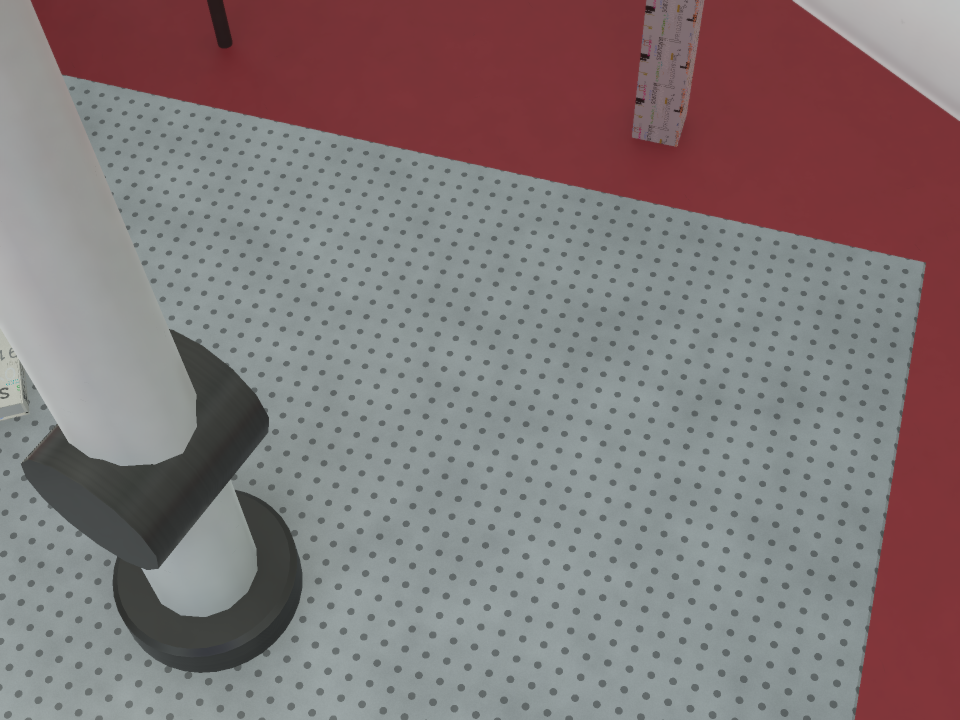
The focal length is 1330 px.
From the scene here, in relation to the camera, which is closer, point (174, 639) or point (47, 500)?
point (47, 500)

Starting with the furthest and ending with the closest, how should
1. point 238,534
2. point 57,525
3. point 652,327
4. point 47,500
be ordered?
1. point 652,327
2. point 57,525
3. point 238,534
4. point 47,500

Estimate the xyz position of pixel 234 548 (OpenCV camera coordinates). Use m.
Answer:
(-0.147, 0.113, 0.795)

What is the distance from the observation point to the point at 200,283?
1.02 meters

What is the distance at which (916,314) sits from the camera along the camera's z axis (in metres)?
0.99

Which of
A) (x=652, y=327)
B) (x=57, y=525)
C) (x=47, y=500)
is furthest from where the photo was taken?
(x=652, y=327)

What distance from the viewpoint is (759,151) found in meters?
2.31

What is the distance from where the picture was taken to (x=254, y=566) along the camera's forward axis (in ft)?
2.76

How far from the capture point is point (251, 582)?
2.765ft

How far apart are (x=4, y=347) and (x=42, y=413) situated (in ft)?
0.19

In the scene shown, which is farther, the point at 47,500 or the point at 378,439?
the point at 378,439

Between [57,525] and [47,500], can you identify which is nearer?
[47,500]

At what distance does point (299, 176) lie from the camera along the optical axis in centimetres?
107.8

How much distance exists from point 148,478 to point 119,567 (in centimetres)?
20.1

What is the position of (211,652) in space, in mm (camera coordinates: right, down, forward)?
(-166, 181, 821)

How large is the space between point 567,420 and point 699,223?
8.25 inches

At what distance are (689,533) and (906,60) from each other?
69.6cm

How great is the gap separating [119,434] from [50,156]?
0.18 m

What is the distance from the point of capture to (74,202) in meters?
0.53

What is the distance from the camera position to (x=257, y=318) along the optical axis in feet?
3.28

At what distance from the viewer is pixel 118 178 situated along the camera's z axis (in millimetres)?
1081

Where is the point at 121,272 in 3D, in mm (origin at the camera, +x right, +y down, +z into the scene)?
(-157, -38, 581)

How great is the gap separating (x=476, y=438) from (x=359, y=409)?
8.8 centimetres
